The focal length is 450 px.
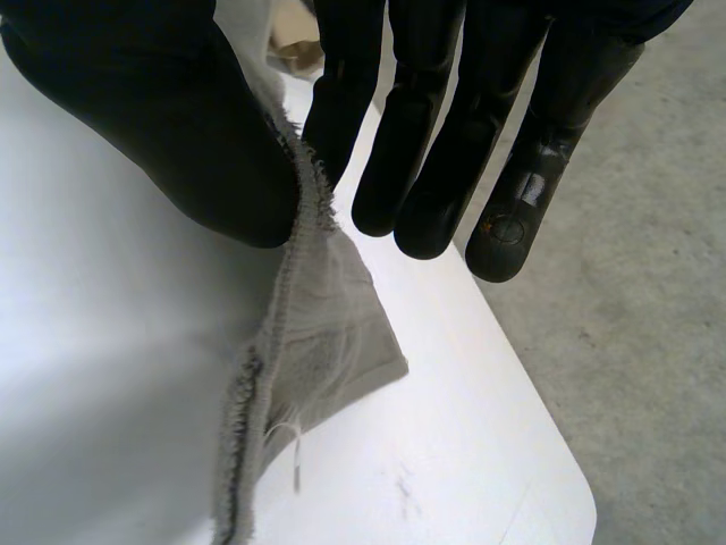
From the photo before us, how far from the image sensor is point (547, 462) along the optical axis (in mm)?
611

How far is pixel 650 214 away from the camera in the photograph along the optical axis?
587 millimetres

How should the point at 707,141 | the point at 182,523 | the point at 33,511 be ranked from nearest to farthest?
the point at 33,511 → the point at 182,523 → the point at 707,141

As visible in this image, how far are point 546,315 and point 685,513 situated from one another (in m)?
0.321

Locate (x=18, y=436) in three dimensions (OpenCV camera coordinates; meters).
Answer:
(-0.175, 0.086, 0.227)

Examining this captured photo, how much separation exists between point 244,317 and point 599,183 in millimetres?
520

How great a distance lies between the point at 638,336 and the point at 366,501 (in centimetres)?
46.8

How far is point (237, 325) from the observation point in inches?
14.03

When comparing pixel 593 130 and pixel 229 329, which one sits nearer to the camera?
pixel 229 329

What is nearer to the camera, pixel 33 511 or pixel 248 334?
pixel 33 511

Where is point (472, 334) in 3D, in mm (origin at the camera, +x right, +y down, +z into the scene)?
(161, 93, 634)

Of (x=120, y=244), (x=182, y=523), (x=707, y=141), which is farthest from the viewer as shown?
(x=707, y=141)

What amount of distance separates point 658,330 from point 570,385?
0.147m

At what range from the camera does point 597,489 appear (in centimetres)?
67.3

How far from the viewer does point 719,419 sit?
0.574 metres

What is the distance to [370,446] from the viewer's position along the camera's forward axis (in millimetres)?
392

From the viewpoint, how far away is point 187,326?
325 millimetres

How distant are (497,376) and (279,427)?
1.276 feet

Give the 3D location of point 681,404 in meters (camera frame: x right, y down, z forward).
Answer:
(0.434, 0.183, 0.596)

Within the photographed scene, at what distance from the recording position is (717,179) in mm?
543

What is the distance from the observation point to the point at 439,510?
0.414 metres
